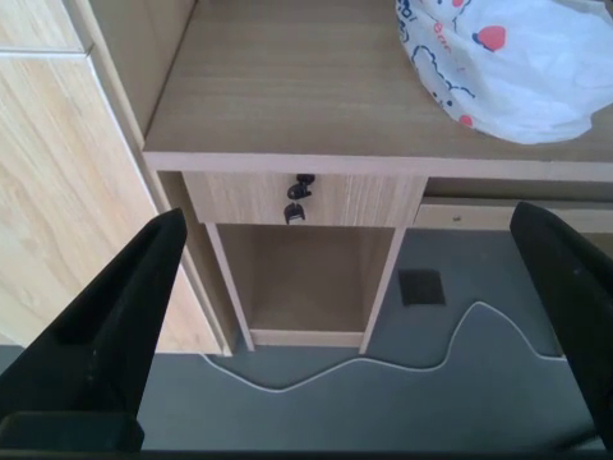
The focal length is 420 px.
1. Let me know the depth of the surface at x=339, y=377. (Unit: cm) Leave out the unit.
98.0
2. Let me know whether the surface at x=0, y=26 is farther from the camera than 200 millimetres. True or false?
True
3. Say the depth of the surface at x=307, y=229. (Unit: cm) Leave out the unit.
105.1
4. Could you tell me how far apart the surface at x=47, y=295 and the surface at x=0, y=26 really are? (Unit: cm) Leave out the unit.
50.6
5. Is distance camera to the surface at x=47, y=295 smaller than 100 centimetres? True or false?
True
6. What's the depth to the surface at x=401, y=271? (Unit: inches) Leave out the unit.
44.3
